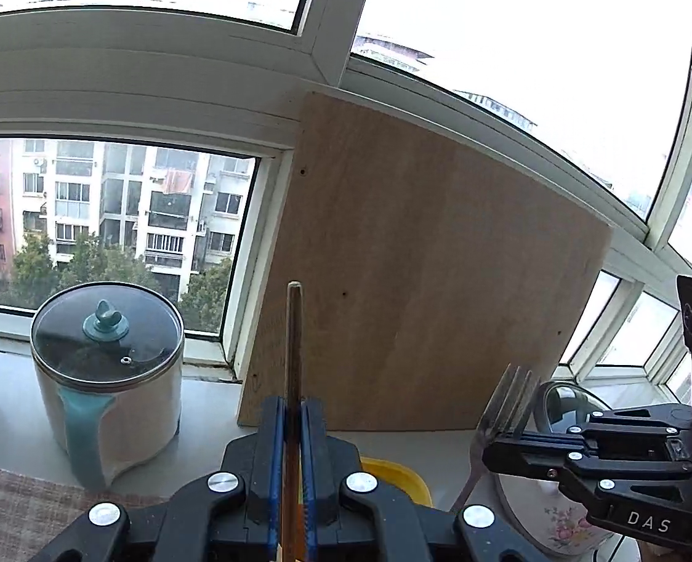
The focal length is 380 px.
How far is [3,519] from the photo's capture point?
202 mm

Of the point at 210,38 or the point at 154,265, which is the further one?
the point at 154,265

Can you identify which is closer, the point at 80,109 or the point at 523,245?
the point at 80,109

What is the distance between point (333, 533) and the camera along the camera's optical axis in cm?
6.5

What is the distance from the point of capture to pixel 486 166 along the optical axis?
422 millimetres

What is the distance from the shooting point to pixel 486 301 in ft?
1.64

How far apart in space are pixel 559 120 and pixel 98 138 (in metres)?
0.70

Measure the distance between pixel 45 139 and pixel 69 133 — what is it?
5.4 centimetres

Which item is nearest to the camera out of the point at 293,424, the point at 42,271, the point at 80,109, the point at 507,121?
the point at 293,424

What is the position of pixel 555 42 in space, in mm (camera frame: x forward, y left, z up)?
(468, -365, 399)

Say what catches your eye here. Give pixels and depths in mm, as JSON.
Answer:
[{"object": "single wooden chopstick", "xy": [293, 348], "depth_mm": 112}]

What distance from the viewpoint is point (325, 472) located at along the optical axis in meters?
0.08

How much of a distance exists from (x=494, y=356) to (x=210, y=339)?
0.44 metres

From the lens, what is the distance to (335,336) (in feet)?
1.47

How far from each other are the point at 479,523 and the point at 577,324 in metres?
0.66

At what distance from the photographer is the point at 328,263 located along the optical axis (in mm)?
410

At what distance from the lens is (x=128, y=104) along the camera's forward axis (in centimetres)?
30.2

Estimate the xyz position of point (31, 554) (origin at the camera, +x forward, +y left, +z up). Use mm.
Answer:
(193, 291, -261)
